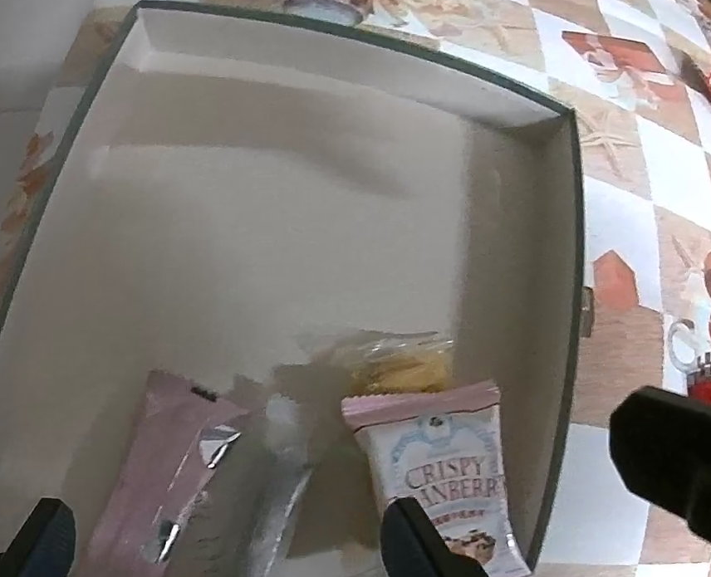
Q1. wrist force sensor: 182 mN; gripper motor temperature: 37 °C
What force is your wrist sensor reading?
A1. 182 mN

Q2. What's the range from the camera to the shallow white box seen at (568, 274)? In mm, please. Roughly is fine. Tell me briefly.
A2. The shallow white box seen at (568, 274) is at a depth of 198 millimetres.

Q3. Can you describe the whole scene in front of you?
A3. I'm looking down into a shallow, pale box with a dark rim, which sits on a checkered cloth with a seashell and starfish pattern. A few small packets lie toward the near side of the box, and the rest of it is empty. Dark gripper parts show along the lower and right edges of my view.

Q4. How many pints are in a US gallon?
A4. 8 pints

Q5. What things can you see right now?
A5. I can see an open box, a pink wrapper, clear plastic packaging, a small bag with yellow contents, a Crispy Cranberry packet, a patterned cloth and dark gripper parts.

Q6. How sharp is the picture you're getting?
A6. It's a bit soft and grainy, though the larger lettering can still be read.

